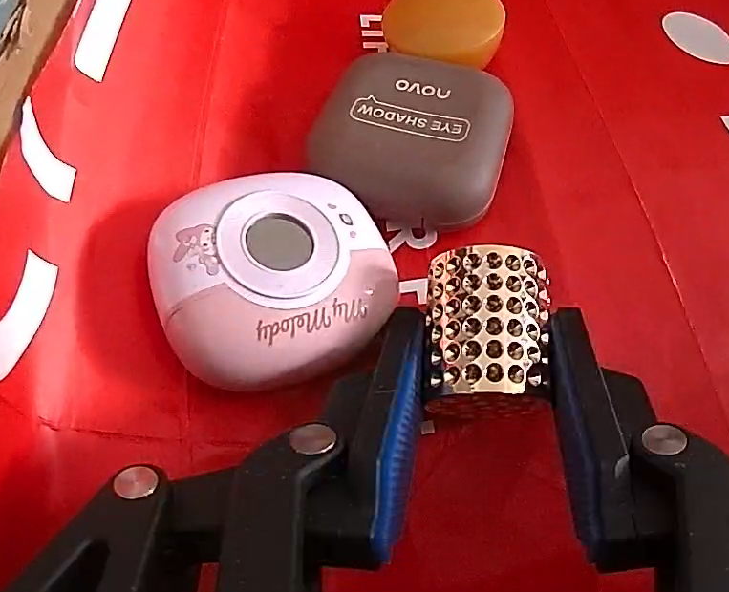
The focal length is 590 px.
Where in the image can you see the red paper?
(586, 102)

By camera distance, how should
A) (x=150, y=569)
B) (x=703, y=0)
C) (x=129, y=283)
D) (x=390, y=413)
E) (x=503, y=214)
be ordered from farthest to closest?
1. (x=703, y=0)
2. (x=503, y=214)
3. (x=129, y=283)
4. (x=390, y=413)
5. (x=150, y=569)

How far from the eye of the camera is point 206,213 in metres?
0.12

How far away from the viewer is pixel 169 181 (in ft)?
0.44

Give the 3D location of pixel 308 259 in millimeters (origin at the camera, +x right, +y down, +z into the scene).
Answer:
(-11, -7, 116)

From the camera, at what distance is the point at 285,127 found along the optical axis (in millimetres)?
162

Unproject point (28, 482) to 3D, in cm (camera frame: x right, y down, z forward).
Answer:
(-6.0, 3.5, 8.9)

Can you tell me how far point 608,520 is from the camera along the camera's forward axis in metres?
0.07

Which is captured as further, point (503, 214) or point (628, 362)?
point (503, 214)

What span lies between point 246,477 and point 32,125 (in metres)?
0.08

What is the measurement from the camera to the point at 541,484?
0.383 feet

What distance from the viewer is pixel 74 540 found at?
0.07 m

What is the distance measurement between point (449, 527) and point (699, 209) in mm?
107

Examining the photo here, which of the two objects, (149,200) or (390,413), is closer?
(390,413)

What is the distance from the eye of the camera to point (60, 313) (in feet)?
0.36

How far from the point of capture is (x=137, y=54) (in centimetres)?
14.2

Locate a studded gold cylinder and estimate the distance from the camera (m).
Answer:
[485, 327], 0.107 m

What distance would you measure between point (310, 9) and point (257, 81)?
0.165 feet

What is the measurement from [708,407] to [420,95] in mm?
105
